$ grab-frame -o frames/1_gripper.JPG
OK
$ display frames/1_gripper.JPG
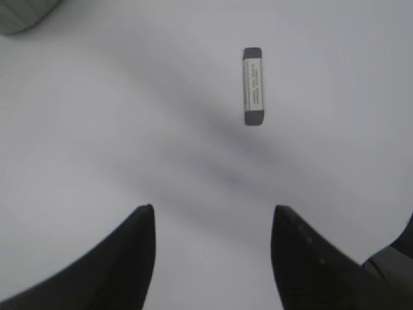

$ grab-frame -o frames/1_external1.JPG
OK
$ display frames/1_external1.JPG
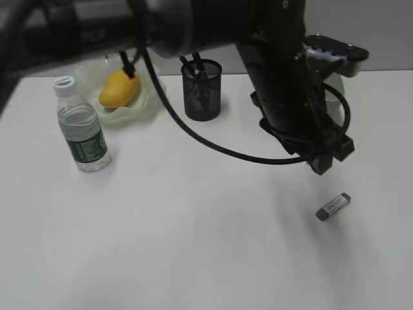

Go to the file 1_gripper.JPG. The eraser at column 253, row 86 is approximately 1.6 cm in width.
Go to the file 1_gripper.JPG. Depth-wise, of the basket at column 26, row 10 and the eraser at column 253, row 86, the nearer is the basket.
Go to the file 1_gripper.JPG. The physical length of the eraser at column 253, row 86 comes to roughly 6.8 cm.
